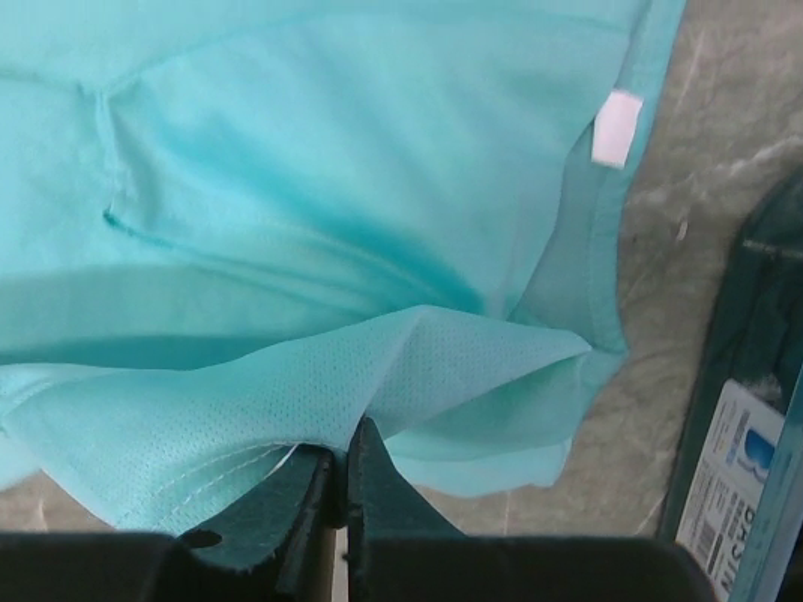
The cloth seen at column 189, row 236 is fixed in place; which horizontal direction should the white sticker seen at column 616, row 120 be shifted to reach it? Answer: left
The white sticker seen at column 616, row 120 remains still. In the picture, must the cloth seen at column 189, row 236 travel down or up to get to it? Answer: up
